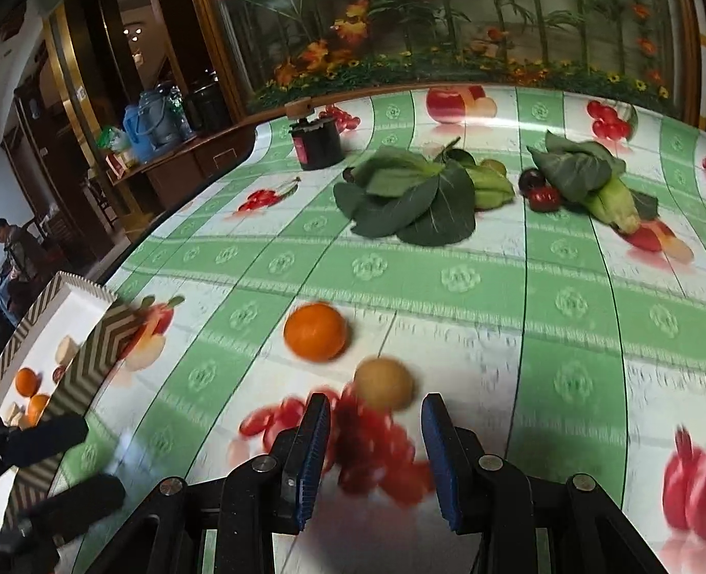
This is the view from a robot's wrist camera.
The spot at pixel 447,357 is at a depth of 14 centimeters.
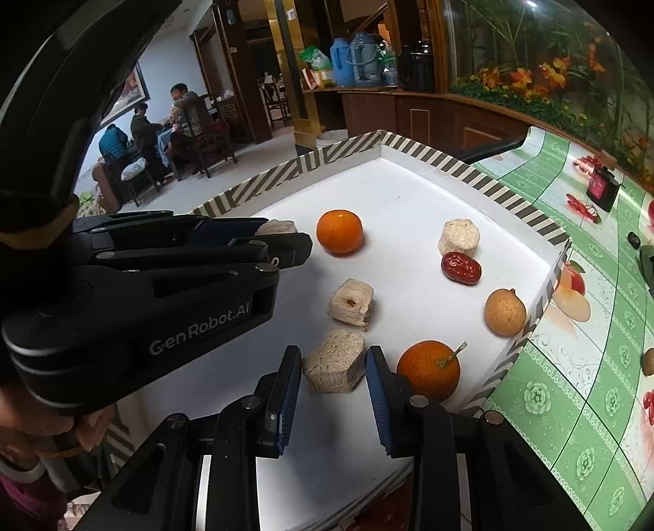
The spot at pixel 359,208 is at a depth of 21 centimeters.
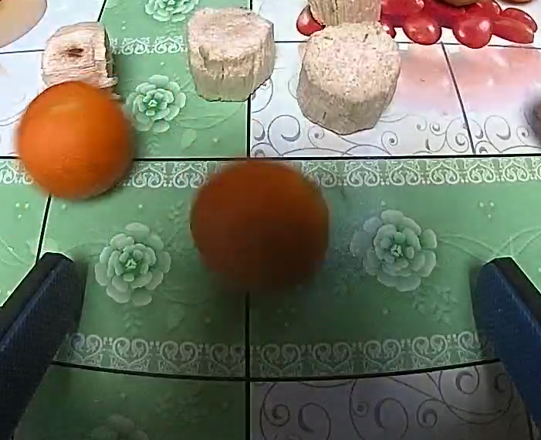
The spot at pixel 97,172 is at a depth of 12 centimeters.
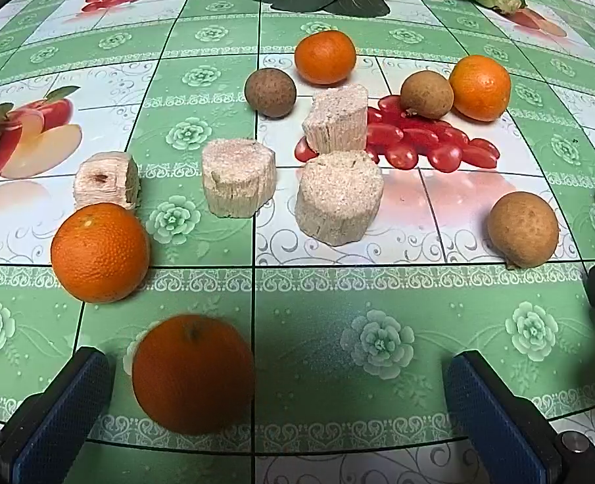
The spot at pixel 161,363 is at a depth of 9 centimeters.
